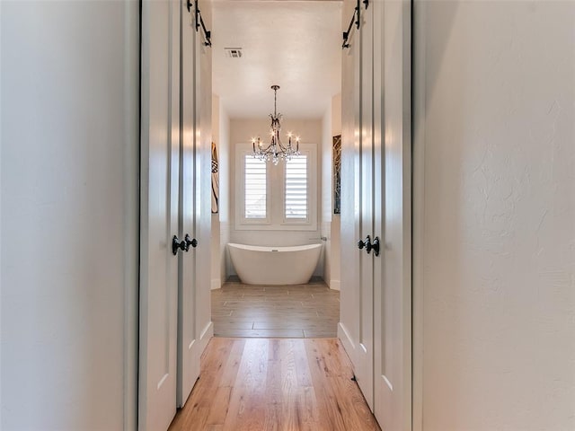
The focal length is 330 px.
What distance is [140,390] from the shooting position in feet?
4.17

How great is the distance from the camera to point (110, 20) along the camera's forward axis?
111cm

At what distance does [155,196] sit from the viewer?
136 cm

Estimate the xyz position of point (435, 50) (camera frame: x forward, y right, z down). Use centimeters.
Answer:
(118, 53, -59)

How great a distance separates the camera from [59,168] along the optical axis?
873 millimetres

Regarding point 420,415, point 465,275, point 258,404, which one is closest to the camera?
point 465,275

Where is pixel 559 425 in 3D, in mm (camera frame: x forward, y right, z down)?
(673, 550, 425)

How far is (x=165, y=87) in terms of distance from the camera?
4.91ft

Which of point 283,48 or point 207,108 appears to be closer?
point 207,108

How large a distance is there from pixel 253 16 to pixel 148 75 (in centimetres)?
200

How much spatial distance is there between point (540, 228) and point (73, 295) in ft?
3.86

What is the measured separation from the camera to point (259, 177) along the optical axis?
230 inches

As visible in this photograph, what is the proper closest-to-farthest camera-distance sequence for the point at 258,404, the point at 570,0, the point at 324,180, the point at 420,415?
the point at 570,0 → the point at 420,415 → the point at 258,404 → the point at 324,180

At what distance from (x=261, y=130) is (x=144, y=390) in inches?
202

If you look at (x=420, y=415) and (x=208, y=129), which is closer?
(x=420, y=415)

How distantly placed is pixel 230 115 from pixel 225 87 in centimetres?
125

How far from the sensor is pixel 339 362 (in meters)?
2.27

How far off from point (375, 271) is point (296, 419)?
0.82 m

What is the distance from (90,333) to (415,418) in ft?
3.89

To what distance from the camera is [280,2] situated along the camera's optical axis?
2.69m

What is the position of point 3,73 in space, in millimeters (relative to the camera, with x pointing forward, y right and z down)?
(684, -585, -293)

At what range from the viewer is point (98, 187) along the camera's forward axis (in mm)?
1046

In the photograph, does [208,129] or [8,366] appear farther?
[208,129]
